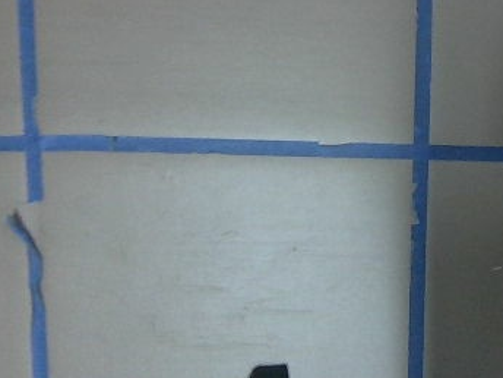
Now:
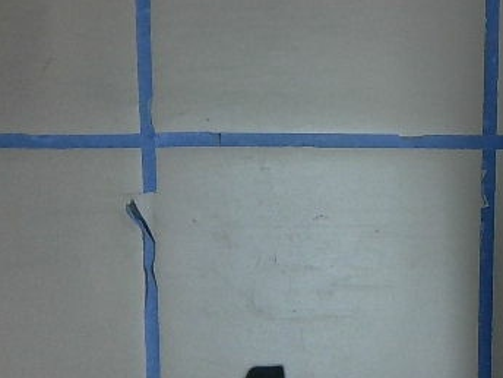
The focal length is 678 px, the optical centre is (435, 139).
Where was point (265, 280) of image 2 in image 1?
[167, 303]
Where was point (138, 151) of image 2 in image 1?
[21, 155]
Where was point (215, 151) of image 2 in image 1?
[110, 157]
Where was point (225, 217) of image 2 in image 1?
[122, 232]
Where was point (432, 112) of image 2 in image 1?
[356, 117]
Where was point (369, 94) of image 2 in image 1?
[285, 96]
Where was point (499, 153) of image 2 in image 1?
[431, 164]
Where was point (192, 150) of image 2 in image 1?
[83, 155]
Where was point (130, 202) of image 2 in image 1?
[13, 213]
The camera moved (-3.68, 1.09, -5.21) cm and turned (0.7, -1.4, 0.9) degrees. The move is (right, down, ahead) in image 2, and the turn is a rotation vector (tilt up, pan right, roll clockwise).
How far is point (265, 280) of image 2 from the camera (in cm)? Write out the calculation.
Match in image 1: (167, 303)
Lens distortion: small
With the camera's turn undone = (167, 303) rotated by (-0.7, 1.4, -0.9) degrees = (188, 314)
Disparity in x = 188 - 265 = -77 px
Pixels from centre = 188 - 435 = -247 px
Depth = (focal length * move right - pixels from centre * move ahead) / disparity = (678 * (-3.68) - (-247) * (-5.21)) / (-77) = (-2495.04 - 1286.87) / (-77) = -3781.91 / (-77) = 49.1 cm
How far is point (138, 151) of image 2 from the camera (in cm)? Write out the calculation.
Match in image 1: (21, 155)
Lens distortion: small
With the camera's turn undone = (21, 155) rotated by (-0.7, 1.4, -0.9) degrees = (44, 169)
Disparity in x = 44 - 138 = -94 px
Pixels from centre = 44 - 435 = -391 px
Depth = (focal length * move right - pixels from centre * move ahead) / disparity = (678 * (-3.68) - (-391) * (-5.21)) / (-94) = (-2495.04 - 2037.11) / (-94) = -4532.15 / (-94) = 48.2 cm
